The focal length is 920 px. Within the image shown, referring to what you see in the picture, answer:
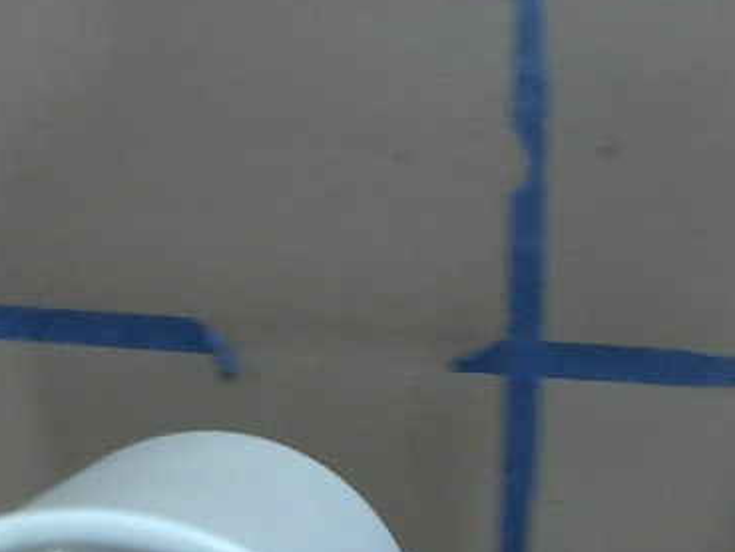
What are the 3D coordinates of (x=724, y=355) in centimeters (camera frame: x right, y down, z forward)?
(9.5, 2.1, 25.0)

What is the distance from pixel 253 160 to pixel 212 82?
0.025m

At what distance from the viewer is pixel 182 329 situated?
257 mm

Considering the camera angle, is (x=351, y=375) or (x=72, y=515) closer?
(x=72, y=515)

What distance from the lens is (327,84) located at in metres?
0.252

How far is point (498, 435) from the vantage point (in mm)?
254

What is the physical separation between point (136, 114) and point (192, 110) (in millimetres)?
16

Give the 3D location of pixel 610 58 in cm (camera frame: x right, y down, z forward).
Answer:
(6.6, -5.9, 24.8)

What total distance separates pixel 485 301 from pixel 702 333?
0.058 m

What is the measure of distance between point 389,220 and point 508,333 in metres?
0.045

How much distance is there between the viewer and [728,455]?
25.1cm

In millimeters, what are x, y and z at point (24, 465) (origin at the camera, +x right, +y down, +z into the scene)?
(-97, 53, 260)

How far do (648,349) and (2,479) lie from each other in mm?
183

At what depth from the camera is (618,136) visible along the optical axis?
0.815ft

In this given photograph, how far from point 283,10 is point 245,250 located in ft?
0.220

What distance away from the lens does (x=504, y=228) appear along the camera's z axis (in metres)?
0.251

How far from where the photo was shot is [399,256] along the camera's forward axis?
0.831 ft

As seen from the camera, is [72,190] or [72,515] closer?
[72,515]

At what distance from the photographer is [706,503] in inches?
9.93

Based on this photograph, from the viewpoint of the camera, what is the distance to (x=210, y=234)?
0.255 m

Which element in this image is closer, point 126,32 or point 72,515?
point 72,515
